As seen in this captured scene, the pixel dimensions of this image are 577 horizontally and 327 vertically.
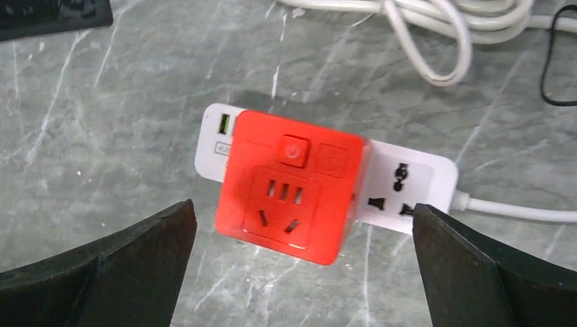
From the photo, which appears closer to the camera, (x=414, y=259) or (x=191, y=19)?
(x=414, y=259)

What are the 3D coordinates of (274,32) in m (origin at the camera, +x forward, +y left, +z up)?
(0.257, 0.009, 0.089)

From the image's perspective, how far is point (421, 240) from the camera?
133mm

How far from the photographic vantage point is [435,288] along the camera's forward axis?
4.64 inches

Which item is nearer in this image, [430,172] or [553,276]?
[553,276]

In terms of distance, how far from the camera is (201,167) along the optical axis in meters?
0.24

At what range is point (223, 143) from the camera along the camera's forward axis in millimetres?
240

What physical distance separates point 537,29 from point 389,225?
5.85 inches

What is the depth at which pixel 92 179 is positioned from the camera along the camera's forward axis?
0.30 m

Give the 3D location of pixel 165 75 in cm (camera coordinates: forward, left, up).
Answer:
(28.1, 8.8, 6.4)

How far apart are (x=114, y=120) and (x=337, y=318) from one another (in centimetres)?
22.0

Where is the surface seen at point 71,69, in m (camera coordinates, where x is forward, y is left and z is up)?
(0.301, 0.166, 0.072)

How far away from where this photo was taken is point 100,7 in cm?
13.6

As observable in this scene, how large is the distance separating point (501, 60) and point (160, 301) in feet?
0.74

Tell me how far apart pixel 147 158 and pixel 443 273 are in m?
0.24

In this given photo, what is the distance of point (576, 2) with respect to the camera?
0.682ft

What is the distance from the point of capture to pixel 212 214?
10.98 inches

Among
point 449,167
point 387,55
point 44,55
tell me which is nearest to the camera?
point 449,167

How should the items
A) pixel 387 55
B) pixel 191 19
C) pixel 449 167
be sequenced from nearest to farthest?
pixel 449 167 < pixel 387 55 < pixel 191 19

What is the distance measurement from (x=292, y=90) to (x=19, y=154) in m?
0.23

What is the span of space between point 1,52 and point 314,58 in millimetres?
256

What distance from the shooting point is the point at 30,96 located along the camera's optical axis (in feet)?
1.03

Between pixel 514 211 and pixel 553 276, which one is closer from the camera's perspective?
pixel 553 276
